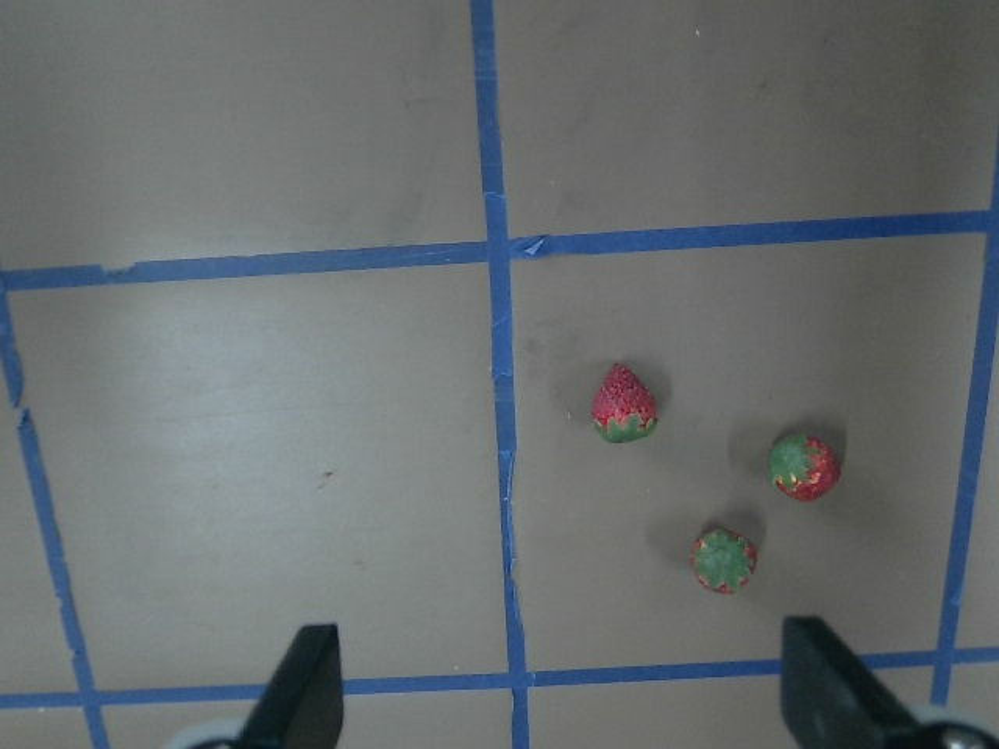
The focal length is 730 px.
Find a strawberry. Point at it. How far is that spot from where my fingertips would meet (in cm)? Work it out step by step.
Where the fingertips would meet: pixel (556, 637), depth ≈ 16.0 cm
Strawberry: pixel (622, 409), depth ≈ 33.5 cm
Ahead = object depth - fingertip depth = 33.5 - 16.0 = 17.5 cm
Right of the fingertips ≈ 4.3 cm
Down from the fingertips ≈ -4.3 cm
Distance = sqrt(ahead^2 + right^2 + down^2) = sqrt(17.5^2 + 4.3^2 + (-4.3)^2) = 18.5 cm
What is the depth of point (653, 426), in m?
0.343
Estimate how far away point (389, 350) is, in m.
0.355
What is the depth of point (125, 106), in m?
0.326
